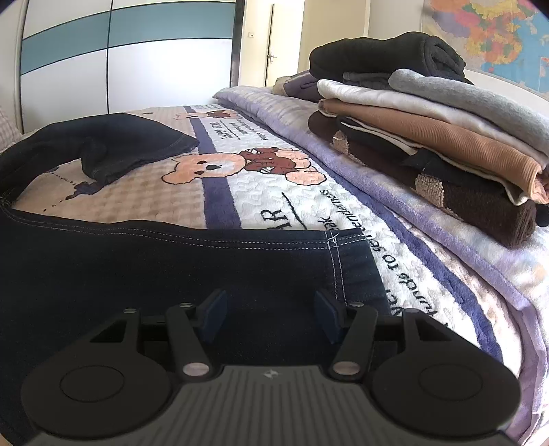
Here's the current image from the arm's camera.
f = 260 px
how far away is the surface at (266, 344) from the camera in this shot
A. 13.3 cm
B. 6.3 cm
A.
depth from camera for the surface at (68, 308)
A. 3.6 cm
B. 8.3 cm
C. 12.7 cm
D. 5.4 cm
C.
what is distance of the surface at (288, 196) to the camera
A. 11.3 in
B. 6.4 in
A.
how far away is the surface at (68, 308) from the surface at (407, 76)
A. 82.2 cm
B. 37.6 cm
B.
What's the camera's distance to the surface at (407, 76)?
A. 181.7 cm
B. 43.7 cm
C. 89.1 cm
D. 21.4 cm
D.
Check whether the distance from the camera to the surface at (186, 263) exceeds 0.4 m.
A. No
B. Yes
A.
